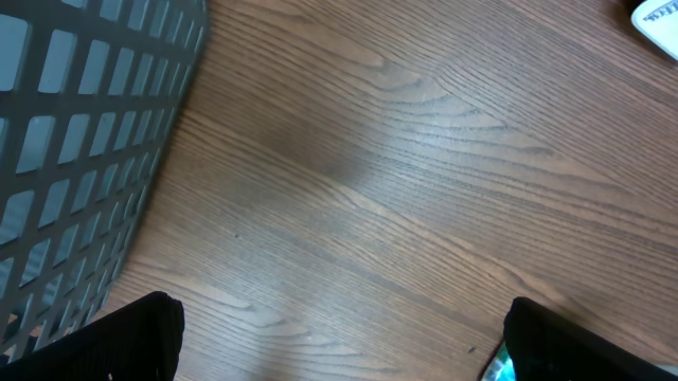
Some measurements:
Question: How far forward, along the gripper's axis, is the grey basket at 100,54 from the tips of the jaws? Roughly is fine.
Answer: 10 centimeters

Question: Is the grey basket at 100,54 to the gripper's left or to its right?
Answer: Left

